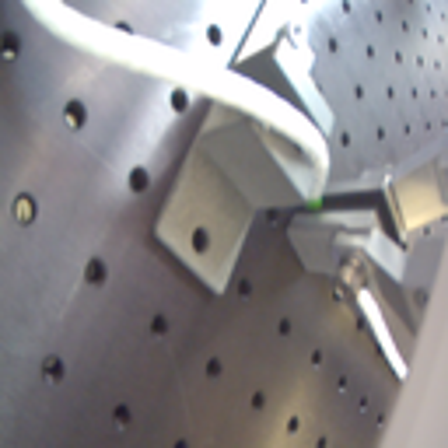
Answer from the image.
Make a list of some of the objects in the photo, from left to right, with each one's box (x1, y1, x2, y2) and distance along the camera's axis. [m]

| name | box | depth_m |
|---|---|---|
| gray metal angle bracket | [154, 35, 332, 294] | 0.117 |
| white cable | [357, 290, 410, 382] | 0.176 |

